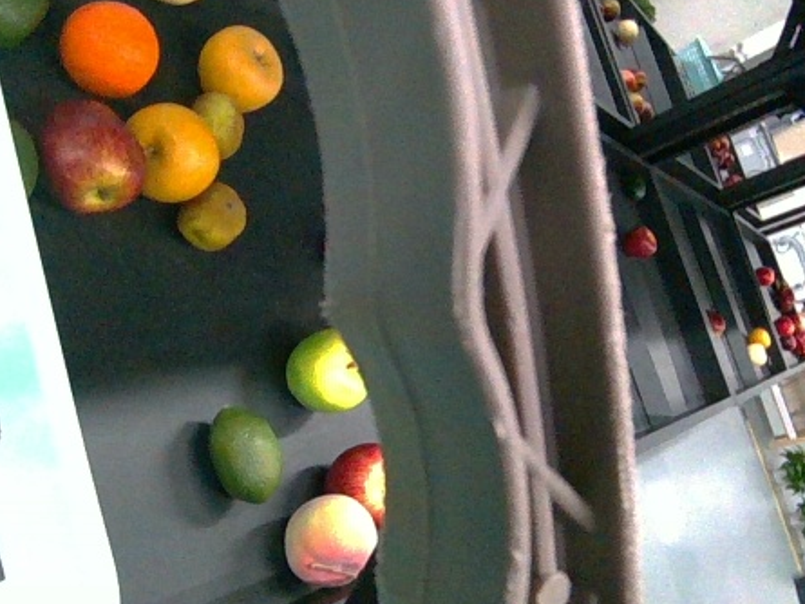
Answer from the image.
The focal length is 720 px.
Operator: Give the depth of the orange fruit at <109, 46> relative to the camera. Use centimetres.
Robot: About 57.5 centimetres.
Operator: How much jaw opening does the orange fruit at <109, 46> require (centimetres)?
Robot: About 7.6 centimetres.
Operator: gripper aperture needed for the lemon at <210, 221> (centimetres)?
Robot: About 6.0 centimetres.
